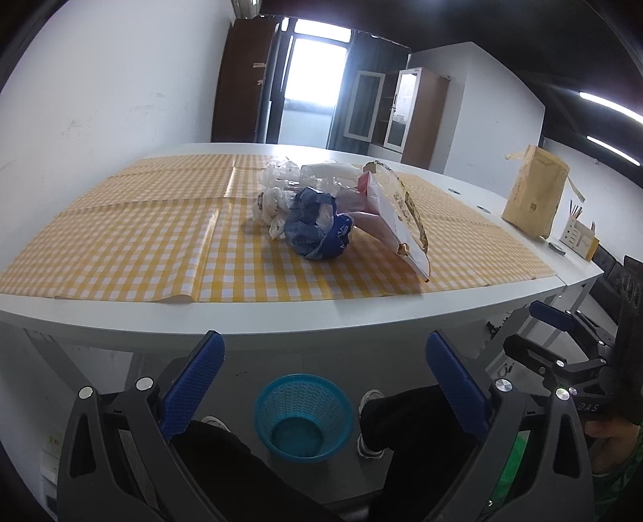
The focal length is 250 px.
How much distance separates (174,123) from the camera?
1.053m

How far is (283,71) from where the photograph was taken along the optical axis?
8.847ft

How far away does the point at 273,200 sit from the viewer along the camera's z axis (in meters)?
0.321

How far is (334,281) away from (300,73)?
3959mm

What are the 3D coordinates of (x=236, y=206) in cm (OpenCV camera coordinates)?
(-15.3, -10.3, 39.9)

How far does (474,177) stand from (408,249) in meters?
3.005

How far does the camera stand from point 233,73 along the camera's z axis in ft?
5.772

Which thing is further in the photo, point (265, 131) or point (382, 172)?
point (265, 131)

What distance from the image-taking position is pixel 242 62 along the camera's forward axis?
170.7 centimetres

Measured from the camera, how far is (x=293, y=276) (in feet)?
0.870

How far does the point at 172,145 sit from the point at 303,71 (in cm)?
306.6

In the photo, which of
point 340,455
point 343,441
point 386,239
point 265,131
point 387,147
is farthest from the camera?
point 265,131

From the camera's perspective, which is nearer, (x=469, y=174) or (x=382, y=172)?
(x=382, y=172)

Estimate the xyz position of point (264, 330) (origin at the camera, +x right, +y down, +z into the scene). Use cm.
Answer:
(-5.0, 5.3, 19.6)

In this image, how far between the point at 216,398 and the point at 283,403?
0.916 feet

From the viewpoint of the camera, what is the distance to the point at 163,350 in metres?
0.174

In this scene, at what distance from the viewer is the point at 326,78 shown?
3.004 m

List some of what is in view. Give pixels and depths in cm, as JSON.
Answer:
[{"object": "worktop", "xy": [281, 321], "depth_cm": 20.8}, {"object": "yellow checked cloth", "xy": [141, 241], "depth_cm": 26.3}, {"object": "crumpled blue bag", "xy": [318, 229], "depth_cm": 28.5}, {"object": "teal wastebasket", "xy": [304, 414], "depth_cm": 76.4}]
